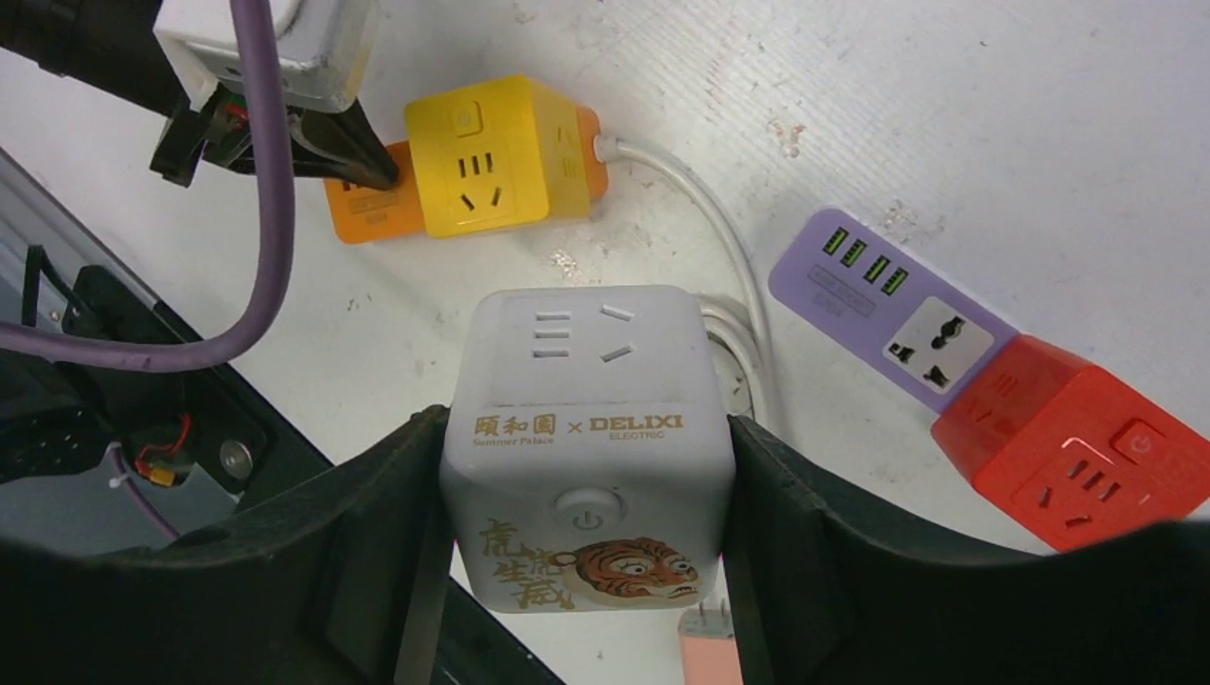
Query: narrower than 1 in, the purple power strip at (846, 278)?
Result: No.
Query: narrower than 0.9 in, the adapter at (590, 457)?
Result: No.
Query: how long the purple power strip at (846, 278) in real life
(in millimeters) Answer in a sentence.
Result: The span of the purple power strip at (846, 278) along its longest direction is 99 mm.
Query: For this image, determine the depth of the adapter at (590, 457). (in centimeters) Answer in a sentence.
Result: The depth of the adapter at (590, 457) is 11.2 cm.
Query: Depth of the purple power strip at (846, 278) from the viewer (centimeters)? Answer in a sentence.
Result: The depth of the purple power strip at (846, 278) is 28.0 cm.
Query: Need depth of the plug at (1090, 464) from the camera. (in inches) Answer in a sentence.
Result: In camera coordinates, the plug at (1090, 464) has a depth of 8.3 in.
